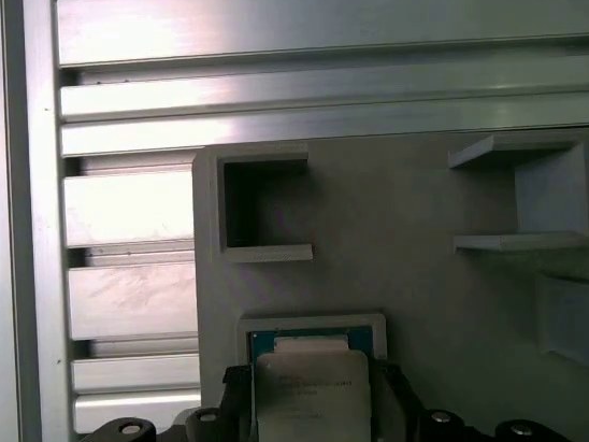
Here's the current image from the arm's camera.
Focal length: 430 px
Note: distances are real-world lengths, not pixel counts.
distance the spot at pixel (x=468, y=112) to the spot at pixel (x=173, y=205): 5.3 inches
lens-to-spot at pixel (x=468, y=112) distance: 7.3 inches
the spot at pixel (x=400, y=339) distance to camera: 7.0 inches
distance from camera to the spot at pixel (x=197, y=270): 7.0 inches
